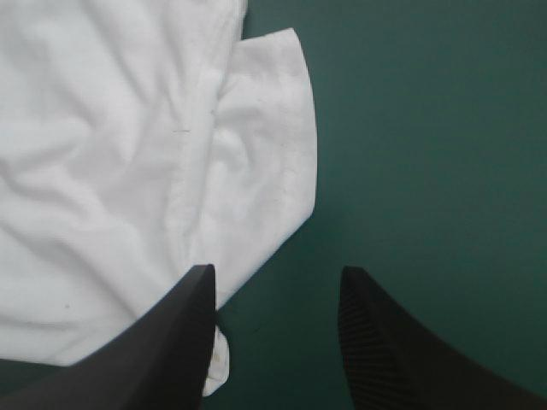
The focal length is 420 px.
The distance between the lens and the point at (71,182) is 298 millimetres.
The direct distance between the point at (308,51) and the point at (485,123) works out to 129 millimetres.
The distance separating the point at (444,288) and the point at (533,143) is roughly 114 millimetres.
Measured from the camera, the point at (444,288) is 287 millimetres away.
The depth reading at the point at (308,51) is 294 millimetres.
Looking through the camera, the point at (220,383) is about 288 millimetres away.
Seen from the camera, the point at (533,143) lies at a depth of 285 millimetres.
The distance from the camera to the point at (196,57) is 294 millimetres.
